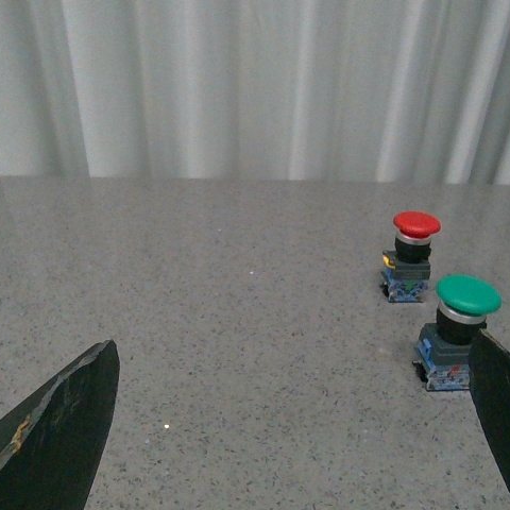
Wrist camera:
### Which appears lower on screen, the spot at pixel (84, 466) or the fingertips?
The spot at pixel (84, 466).

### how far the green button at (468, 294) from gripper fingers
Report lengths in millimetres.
215 mm.

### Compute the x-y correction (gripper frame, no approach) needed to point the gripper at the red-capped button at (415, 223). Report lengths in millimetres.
135 mm to the right; 83 mm down.

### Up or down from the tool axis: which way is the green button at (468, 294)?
Down.

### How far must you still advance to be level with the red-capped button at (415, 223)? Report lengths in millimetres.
249 mm.

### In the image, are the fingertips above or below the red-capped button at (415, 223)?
Below.

